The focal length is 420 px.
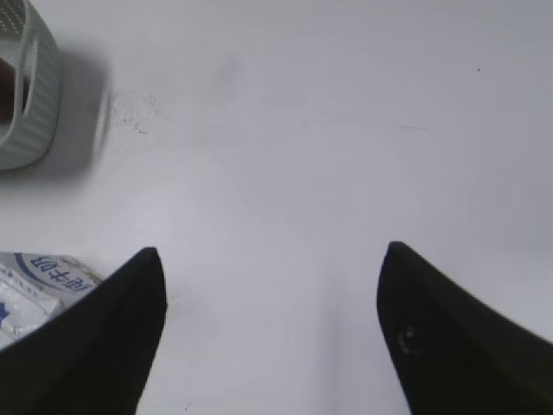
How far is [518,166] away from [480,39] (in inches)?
5.23

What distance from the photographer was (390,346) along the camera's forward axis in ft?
0.377

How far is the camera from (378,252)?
38.3 centimetres

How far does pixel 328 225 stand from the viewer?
1.270 ft

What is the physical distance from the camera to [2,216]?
382 mm

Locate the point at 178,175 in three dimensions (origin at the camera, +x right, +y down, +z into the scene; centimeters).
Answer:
(-9.3, -1.5, 39.3)

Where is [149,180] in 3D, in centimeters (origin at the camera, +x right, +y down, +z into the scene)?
(-11.8, -1.0, 39.2)

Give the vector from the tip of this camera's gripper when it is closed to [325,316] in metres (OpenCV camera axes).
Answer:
(0.042, 0.083, 0.249)

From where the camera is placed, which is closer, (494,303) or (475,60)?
(494,303)

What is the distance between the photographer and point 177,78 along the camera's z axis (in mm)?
411

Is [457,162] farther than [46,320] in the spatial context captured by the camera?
Yes

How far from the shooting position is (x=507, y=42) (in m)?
0.427

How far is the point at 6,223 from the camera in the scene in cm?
38.1

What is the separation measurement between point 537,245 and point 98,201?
39.9cm

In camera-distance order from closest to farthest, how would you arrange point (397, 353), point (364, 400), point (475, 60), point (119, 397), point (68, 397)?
point (68, 397) → point (119, 397) → point (397, 353) → point (364, 400) → point (475, 60)

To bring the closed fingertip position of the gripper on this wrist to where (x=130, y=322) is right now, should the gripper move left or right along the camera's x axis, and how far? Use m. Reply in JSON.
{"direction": "left", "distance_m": 0.031}

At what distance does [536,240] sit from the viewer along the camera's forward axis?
0.389 m

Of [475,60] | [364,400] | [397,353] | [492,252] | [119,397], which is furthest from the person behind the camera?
[475,60]

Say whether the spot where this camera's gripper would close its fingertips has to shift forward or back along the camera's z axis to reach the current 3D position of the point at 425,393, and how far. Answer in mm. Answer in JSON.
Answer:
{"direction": "back", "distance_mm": 27}

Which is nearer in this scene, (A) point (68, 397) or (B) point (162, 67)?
(A) point (68, 397)

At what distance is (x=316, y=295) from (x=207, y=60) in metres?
0.246

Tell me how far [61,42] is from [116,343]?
0.414m

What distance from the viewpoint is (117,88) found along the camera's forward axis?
0.408 meters

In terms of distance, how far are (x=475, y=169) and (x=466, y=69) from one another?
10.1cm

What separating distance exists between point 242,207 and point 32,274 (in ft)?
0.562

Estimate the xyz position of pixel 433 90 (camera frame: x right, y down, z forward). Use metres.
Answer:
(0.151, -0.099, 0.415)

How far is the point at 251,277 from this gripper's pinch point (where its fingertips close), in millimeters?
261
